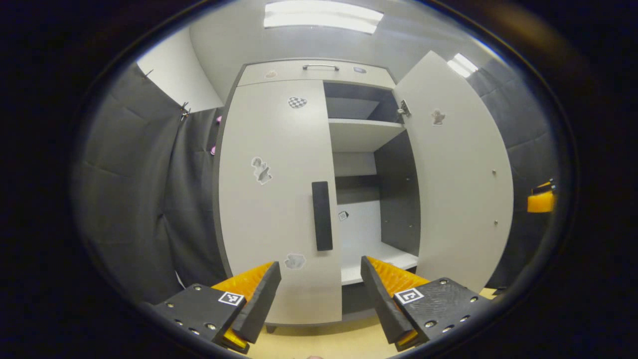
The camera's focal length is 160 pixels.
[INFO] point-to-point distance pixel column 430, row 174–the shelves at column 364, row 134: 25.4 cm
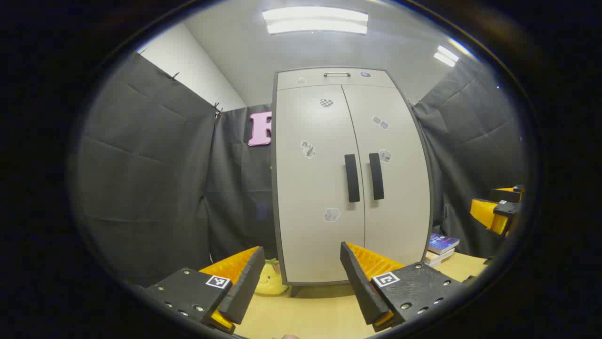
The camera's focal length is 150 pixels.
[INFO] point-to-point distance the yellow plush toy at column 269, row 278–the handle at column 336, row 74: 105.2 cm
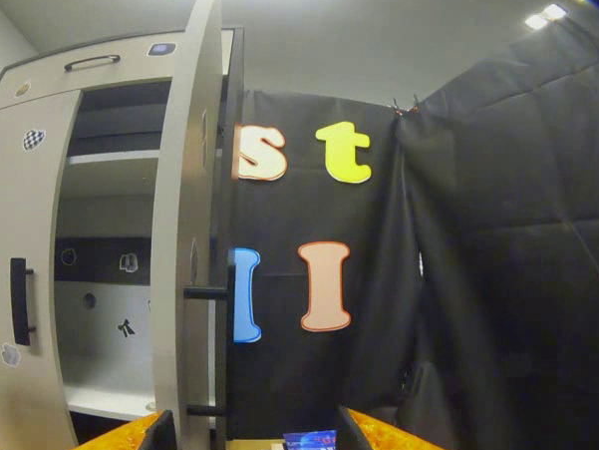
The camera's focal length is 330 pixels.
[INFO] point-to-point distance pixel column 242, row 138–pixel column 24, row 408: 98.0 cm
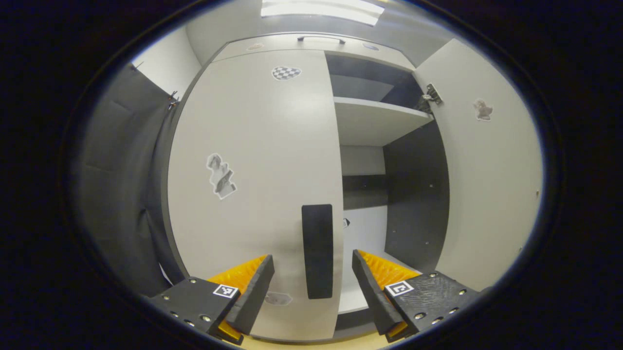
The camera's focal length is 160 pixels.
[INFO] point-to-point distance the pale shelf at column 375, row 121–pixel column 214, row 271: 46.1 cm
